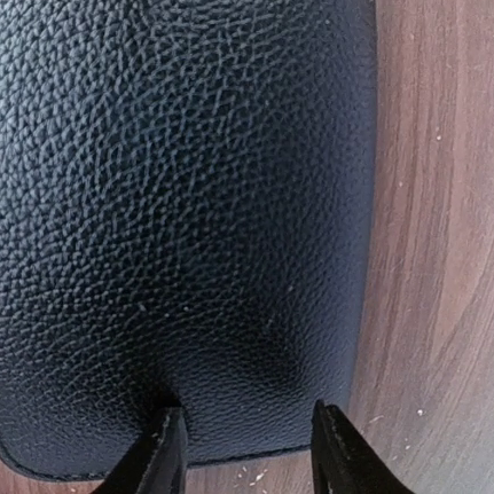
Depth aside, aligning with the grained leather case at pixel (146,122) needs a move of 2.5 centimetres left and 7.2 centimetres up.
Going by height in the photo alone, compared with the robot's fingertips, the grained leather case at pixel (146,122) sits higher.
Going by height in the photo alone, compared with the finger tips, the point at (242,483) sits lower.
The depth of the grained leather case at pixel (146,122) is 9.0 centimetres.
